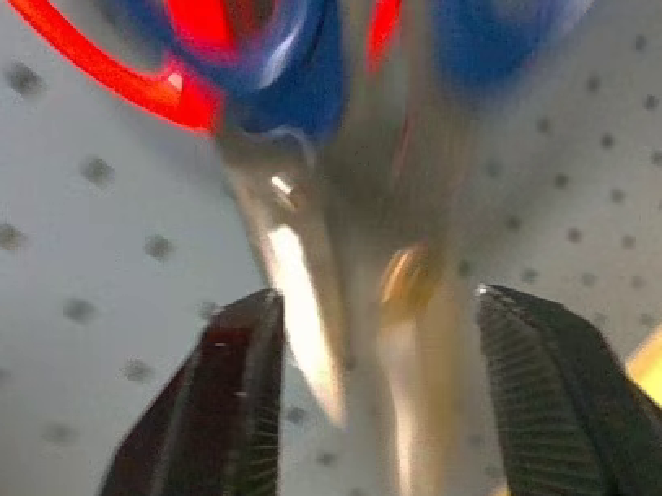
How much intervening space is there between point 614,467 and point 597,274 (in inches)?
8.18

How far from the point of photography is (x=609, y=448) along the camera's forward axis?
0.213ft

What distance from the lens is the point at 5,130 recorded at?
133 millimetres

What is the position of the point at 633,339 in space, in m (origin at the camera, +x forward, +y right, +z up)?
(0.287, 0.136, -0.041)

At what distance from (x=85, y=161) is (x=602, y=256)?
19.8 centimetres

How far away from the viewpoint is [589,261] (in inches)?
9.80

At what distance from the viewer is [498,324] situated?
9.3 centimetres

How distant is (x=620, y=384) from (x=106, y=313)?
4.84 inches

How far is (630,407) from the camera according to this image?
0.069 metres

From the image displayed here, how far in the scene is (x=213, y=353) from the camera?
0.080 m

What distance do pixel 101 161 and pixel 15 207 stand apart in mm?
23

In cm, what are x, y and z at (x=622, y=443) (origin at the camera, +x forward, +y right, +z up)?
(6.5, 3.0, -2.0)

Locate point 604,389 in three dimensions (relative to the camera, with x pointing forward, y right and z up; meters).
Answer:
(0.071, 0.031, -0.016)

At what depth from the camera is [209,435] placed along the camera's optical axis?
68mm

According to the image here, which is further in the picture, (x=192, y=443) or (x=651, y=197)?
(x=651, y=197)

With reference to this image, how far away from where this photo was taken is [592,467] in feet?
0.212

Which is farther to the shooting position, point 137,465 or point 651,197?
point 651,197

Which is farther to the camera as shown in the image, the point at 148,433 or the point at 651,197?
the point at 651,197

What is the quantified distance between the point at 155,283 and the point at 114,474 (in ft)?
0.292

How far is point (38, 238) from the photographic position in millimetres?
149

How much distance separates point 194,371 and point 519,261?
0.164 metres
